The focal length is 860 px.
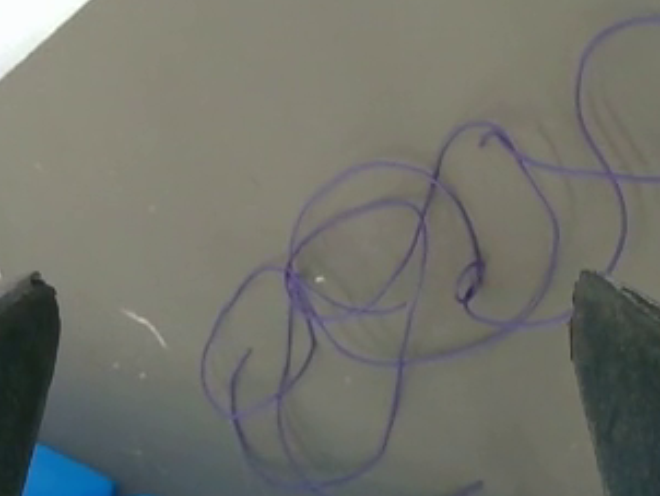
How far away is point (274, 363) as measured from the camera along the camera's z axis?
43.6 centimetres

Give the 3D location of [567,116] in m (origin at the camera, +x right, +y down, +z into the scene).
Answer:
(0.099, -0.055, 0.356)

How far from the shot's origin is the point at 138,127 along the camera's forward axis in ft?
1.615

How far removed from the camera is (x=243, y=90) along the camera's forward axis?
1.477ft

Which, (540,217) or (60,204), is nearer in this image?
(540,217)

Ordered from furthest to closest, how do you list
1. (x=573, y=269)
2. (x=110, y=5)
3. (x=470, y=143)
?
(x=110, y=5), (x=470, y=143), (x=573, y=269)

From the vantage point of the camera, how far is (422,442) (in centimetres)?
39.1

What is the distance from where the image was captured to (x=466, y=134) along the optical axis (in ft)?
1.249

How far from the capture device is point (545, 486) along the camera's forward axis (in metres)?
0.361

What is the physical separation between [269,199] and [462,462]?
158 mm

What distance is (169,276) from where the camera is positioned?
1.564 feet

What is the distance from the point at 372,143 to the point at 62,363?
0.804 feet

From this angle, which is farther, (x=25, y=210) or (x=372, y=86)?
(x=25, y=210)

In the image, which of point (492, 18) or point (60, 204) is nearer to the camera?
point (492, 18)

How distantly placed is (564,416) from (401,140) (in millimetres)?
141

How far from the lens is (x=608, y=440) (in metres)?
0.132

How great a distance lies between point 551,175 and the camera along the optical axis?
359mm

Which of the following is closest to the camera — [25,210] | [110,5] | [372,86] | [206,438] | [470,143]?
[470,143]

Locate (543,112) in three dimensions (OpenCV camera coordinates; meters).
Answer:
(0.091, -0.058, 0.362)

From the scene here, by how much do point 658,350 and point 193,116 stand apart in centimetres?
38.7

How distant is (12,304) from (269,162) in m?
0.318

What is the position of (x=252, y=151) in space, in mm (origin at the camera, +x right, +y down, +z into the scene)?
(-41, -51, 447)

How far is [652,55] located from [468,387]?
0.159 meters
